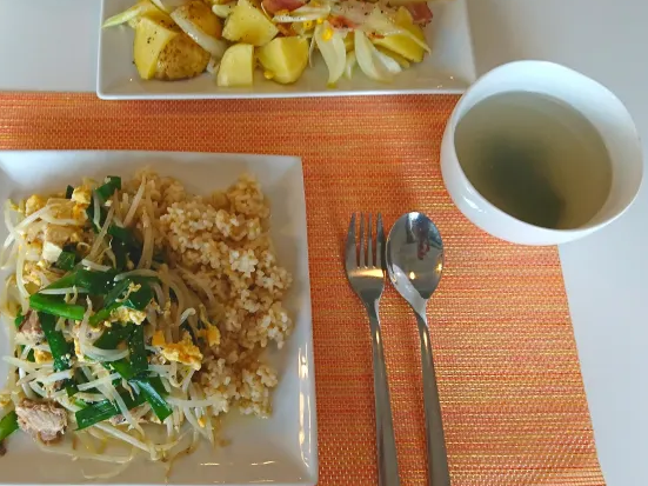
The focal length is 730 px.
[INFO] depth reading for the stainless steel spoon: 46 centimetres
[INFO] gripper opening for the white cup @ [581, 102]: 12 centimetres
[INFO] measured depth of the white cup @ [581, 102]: 46 centimetres
